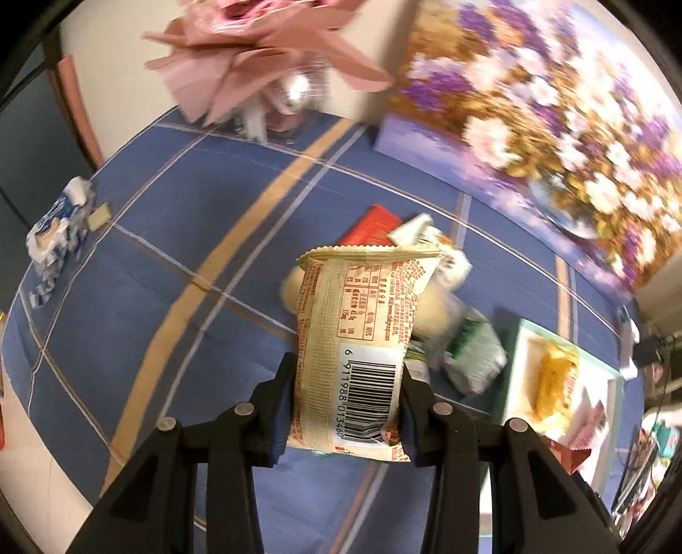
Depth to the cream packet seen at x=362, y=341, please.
About 8.8 cm
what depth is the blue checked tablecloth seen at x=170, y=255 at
About 24.8 cm
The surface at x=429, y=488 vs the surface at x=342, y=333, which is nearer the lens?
The surface at x=342, y=333
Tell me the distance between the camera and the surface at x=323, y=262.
About 10.8 cm
